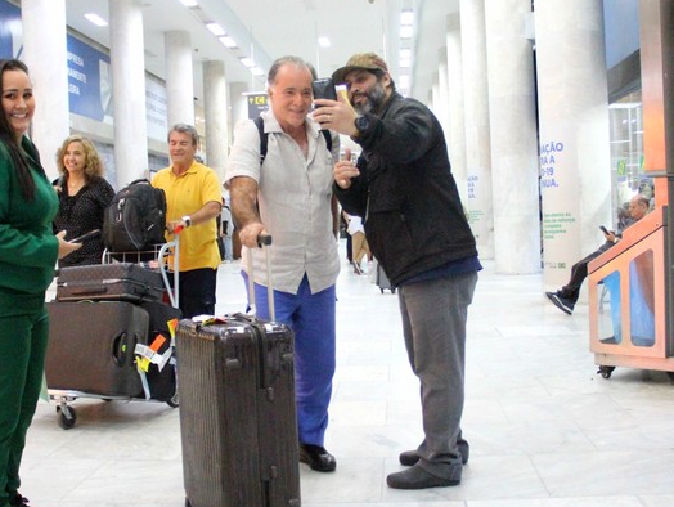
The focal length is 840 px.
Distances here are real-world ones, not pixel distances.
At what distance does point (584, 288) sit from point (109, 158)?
19.8 m

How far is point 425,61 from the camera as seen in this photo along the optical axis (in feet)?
112

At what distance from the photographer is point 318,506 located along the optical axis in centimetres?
348

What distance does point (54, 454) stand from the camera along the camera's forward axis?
444 cm

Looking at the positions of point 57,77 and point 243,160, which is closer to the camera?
point 243,160

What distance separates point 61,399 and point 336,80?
105 inches

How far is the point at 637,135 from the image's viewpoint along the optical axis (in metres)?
20.2

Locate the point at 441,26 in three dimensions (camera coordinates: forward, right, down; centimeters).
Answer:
(2777, 346, -749)

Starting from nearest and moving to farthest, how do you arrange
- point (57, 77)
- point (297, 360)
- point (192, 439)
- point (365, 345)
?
point (192, 439) → point (297, 360) → point (365, 345) → point (57, 77)

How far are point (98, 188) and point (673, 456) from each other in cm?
376

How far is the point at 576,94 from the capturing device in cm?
1121

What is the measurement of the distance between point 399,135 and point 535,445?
1877 millimetres

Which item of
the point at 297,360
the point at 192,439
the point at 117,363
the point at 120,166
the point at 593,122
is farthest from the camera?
the point at 120,166

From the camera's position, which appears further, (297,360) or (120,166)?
(120,166)

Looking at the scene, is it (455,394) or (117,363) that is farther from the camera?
(117,363)

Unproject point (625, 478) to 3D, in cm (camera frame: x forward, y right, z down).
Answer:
(367, 127, 99)

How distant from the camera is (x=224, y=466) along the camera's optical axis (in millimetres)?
3021

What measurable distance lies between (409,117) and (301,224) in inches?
27.0

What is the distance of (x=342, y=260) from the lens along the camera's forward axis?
24125 mm

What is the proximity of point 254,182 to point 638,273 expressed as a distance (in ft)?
11.0

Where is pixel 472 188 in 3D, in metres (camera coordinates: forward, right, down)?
(21.72, 3.51, -1.68)

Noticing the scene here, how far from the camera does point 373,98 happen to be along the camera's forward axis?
3.72m

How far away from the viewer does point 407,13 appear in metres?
23.9
